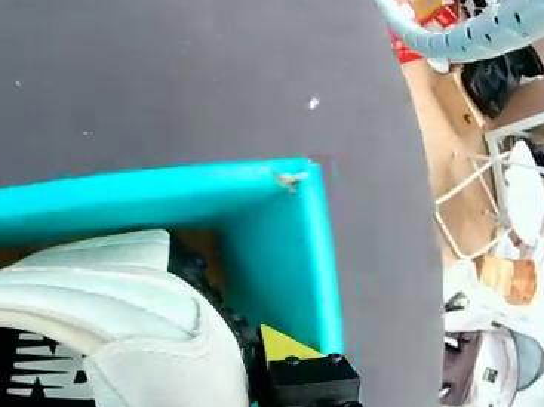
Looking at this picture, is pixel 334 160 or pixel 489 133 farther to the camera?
pixel 489 133

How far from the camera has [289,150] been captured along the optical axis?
0.253 meters

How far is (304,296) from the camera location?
3.90 inches

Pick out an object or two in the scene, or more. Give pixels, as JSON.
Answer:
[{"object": "dark emblem", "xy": [37, 369]}]

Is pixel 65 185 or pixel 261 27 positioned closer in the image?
pixel 65 185

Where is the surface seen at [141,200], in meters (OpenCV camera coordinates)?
(-0.036, -0.001, 0.082)

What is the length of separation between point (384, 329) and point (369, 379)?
0.172ft

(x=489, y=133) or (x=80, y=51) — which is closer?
(x=80, y=51)

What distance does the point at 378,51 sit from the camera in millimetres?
310

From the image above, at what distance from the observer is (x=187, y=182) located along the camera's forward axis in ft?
0.277

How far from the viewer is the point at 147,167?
0.211 meters

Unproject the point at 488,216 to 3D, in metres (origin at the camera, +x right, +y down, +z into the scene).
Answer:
(1.285, 0.072, 1.529)

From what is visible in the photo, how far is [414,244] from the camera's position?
11.52 inches

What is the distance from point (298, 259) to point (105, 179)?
0.064 meters

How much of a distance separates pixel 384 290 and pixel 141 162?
238mm

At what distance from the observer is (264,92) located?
0.824ft

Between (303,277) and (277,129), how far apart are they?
0.571 ft

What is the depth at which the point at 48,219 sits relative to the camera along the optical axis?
0.262 ft
